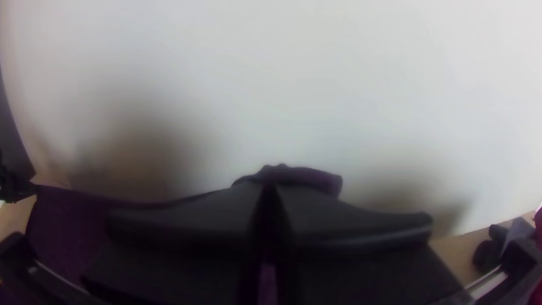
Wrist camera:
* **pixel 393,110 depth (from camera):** 28 cm
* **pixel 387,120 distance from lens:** 29 cm
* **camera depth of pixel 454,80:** 23 cm
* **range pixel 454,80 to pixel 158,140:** 48 cm
